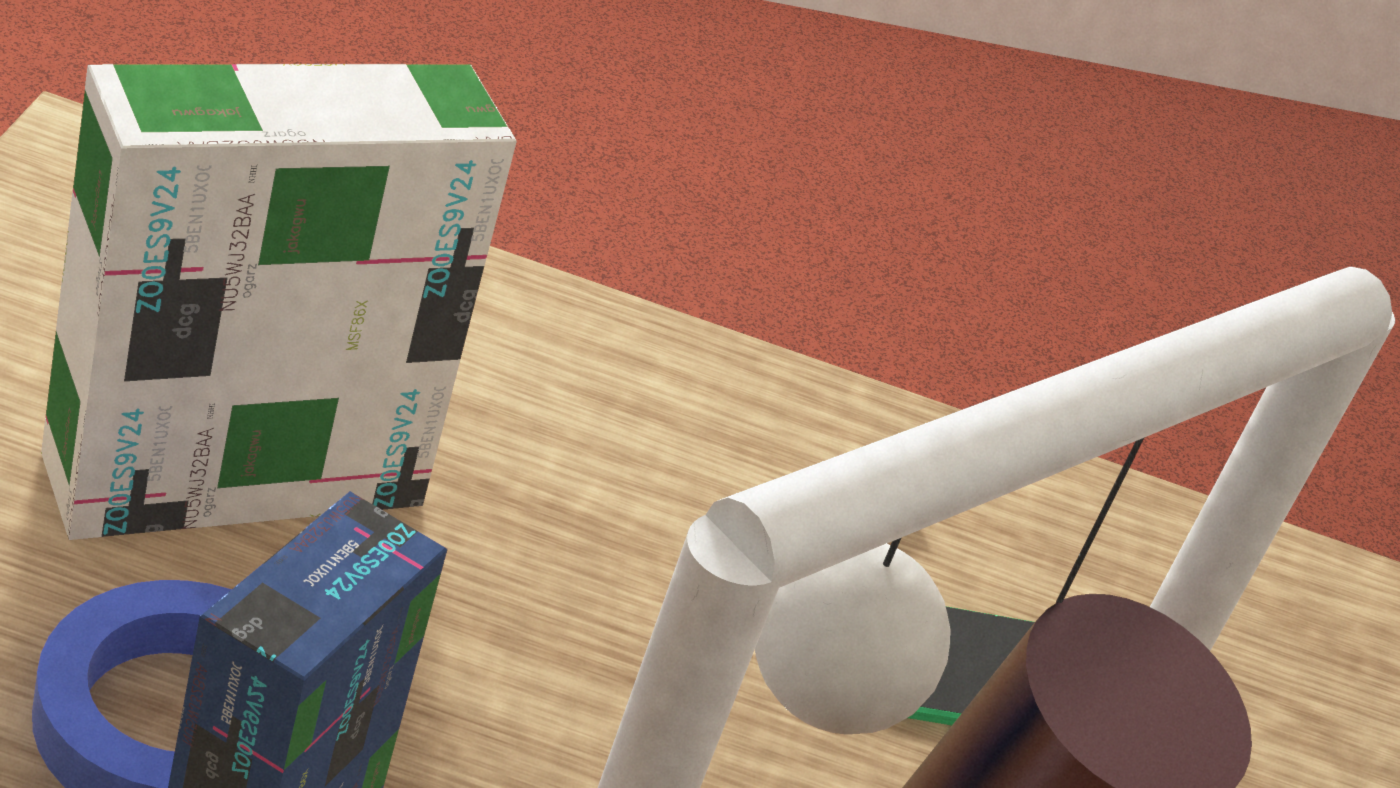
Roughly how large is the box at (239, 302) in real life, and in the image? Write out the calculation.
Actual size ≈ 17.5 cm
Endpoints: (59, 302), (474, 302)
Size in pixels = 474 − 59 = 415 px
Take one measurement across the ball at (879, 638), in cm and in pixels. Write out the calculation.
Actual size ≈ 5.5 cm
Endpoints: (767, 685), (946, 611)
Size in pixels = √((946 − 767)² + (685 − 611)²) = 194 px
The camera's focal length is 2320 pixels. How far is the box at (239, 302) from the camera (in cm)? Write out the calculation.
Depth = focal length × actual size ÷ size in pixels = 2320 × 17.5 ÷ 415 = 97.8 cm
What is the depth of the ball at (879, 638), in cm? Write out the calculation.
Depth = focal length × actual size ÷ size in pixels = 2320 × 5.5 ÷ 194 = 65.8 cm
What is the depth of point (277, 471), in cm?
102.8
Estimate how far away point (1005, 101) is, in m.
3.321
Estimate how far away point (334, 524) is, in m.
0.795
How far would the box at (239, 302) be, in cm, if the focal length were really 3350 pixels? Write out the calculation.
Depth = focal length × actual size ÷ size in pixels = 3350 × 17.5 ÷ 415 = 141.3 cm
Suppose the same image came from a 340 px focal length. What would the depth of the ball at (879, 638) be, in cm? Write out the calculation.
Depth = focal length × actual size ÷ size in pixels = 340 × 5.5 ÷ 194 = 9.6 cm
